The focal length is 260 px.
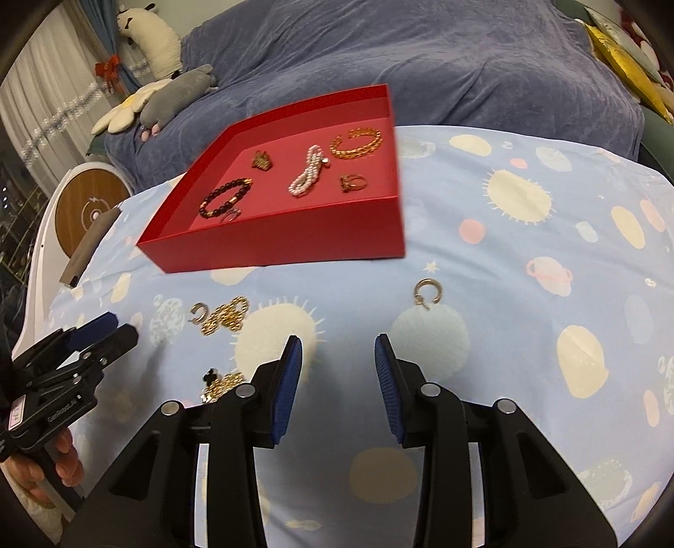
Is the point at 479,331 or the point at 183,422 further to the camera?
the point at 479,331

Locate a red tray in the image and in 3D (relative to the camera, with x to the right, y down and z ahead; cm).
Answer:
[274, 245], at (-4.2, -1.9, 17.2)

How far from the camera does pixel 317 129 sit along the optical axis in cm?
31.9

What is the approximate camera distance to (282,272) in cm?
18.7

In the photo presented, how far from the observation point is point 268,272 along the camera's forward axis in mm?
190

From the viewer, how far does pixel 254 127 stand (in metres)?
0.32

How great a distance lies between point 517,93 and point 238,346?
0.81 m

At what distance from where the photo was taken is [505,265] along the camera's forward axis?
5.72 inches

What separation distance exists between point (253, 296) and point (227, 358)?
50 millimetres

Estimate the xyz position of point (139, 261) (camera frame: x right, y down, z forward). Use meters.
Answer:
(-0.256, -0.016, 0.265)

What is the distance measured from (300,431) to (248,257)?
0.417 feet

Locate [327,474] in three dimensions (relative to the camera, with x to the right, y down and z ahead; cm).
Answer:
(-0.5, 10.5, 10.6)

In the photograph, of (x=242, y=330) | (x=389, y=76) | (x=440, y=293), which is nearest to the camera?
(x=440, y=293)

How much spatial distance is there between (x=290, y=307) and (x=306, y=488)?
11.6 centimetres

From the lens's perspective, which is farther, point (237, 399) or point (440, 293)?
point (440, 293)

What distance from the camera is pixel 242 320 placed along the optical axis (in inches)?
6.94

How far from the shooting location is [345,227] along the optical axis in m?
0.15

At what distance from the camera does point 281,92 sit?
2.031ft
